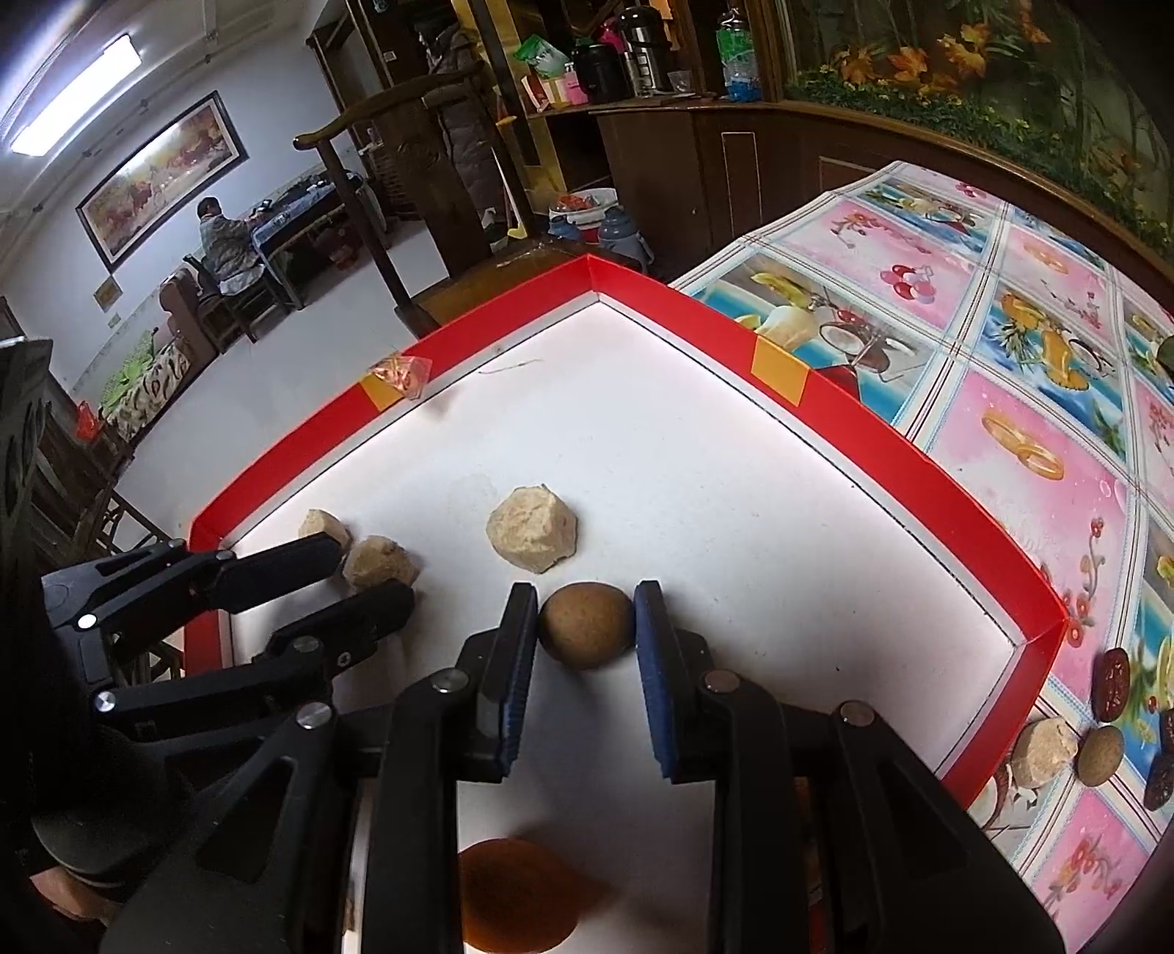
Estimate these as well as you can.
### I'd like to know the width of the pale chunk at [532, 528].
That'd be about 2.5 cm.

